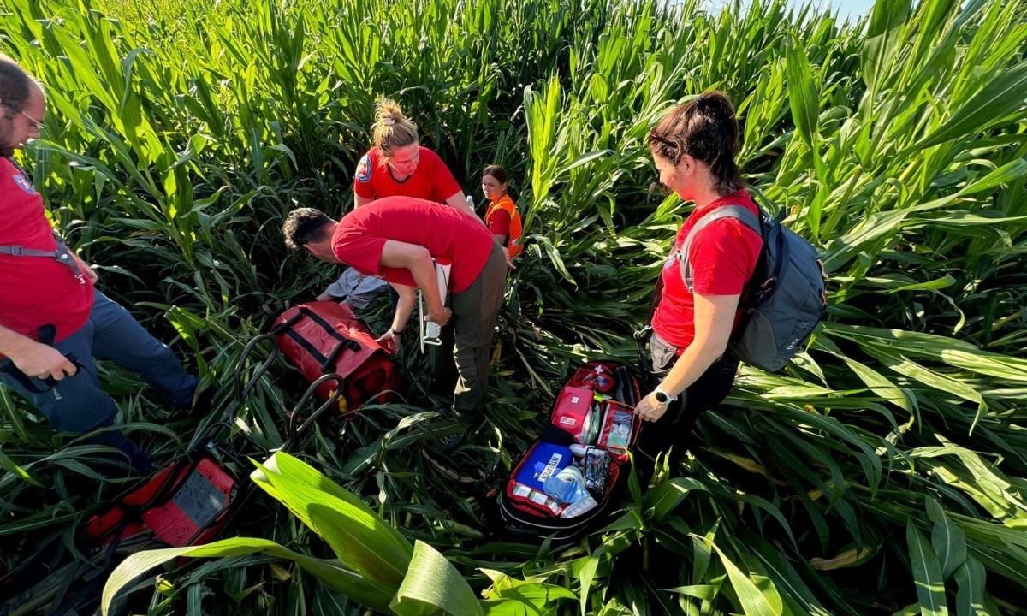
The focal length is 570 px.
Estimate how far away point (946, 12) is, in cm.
189.7
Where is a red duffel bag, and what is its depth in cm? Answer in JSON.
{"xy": [337, 352], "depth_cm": 248.1}
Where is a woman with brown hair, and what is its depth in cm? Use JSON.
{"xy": [709, 273], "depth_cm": 157.7}
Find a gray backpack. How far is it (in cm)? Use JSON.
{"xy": [771, 289], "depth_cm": 166.7}
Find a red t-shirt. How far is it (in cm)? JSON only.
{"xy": [708, 266], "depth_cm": 157.7}
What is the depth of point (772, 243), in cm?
166.8
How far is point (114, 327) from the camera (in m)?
2.196
